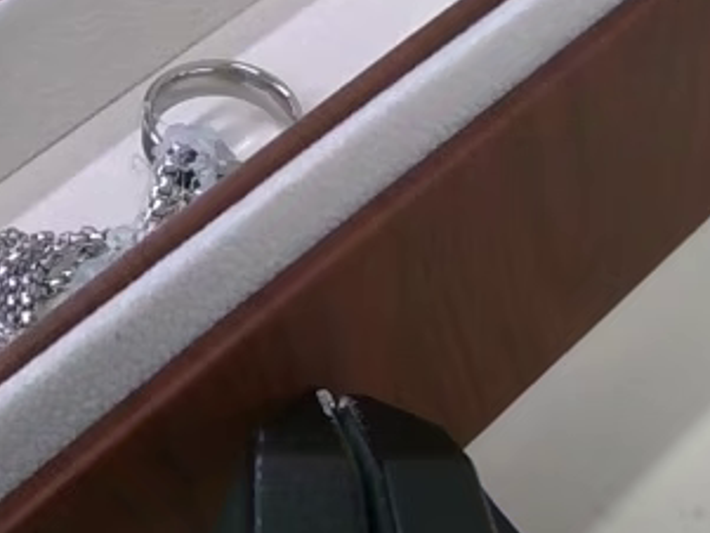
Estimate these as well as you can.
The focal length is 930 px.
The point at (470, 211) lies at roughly 10.2 cm from the camera.
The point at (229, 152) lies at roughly 13.9 cm from the camera.
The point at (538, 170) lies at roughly 10.8 cm from the camera.
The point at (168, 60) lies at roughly 16.3 cm from the camera.
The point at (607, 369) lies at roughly 13.5 cm from the camera.
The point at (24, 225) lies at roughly 14.6 cm from the camera.
